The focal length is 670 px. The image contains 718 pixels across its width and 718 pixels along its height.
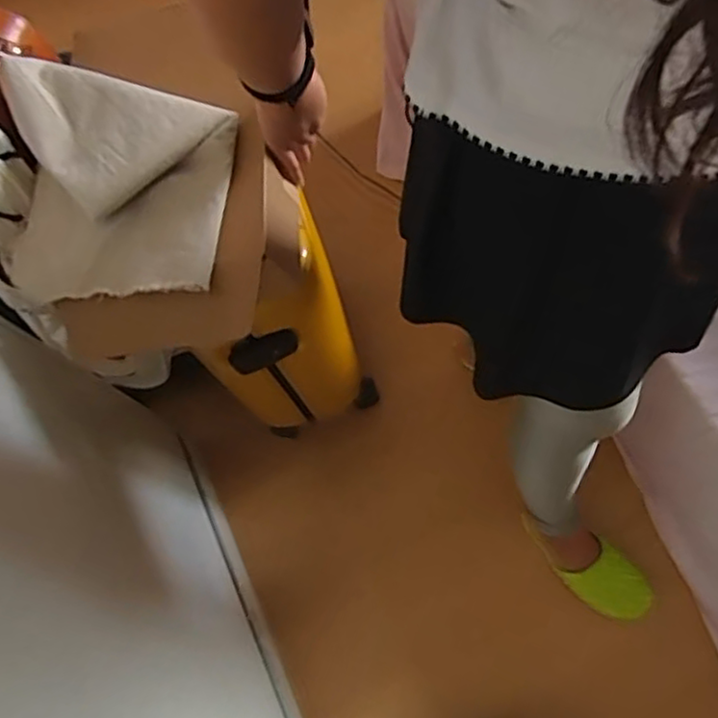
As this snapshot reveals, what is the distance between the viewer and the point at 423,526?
1259 mm

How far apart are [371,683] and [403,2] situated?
120.7 centimetres

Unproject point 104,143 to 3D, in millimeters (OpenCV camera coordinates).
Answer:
(-265, -227, 715)

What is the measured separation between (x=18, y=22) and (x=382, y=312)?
69.5 centimetres

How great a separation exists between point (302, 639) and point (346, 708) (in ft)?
0.438

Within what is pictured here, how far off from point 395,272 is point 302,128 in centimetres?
55.5

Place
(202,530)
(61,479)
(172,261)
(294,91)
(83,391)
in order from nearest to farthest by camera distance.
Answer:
1. (294,91)
2. (172,261)
3. (61,479)
4. (83,391)
5. (202,530)

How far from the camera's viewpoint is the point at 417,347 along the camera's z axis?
1269 millimetres

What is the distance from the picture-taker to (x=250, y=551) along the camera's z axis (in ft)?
3.869

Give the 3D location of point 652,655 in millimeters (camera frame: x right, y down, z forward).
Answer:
(488, 491, 1085)

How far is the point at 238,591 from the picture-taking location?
3.754ft

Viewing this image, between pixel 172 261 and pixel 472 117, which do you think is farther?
pixel 172 261

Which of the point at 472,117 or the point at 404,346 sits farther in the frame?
the point at 404,346

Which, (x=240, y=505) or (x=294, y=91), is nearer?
(x=294, y=91)

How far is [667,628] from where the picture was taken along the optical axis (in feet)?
3.608

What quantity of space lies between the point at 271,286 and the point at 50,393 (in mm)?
323

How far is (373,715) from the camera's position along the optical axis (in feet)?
3.717

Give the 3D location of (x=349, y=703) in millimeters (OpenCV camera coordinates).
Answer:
(-11, 578, 1139)

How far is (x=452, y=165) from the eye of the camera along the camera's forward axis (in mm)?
469

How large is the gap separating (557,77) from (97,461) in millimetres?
743

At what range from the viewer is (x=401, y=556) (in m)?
1.240

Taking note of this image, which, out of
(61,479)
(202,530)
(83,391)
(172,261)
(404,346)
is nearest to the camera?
(172,261)

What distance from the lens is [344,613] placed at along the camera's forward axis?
1194mm
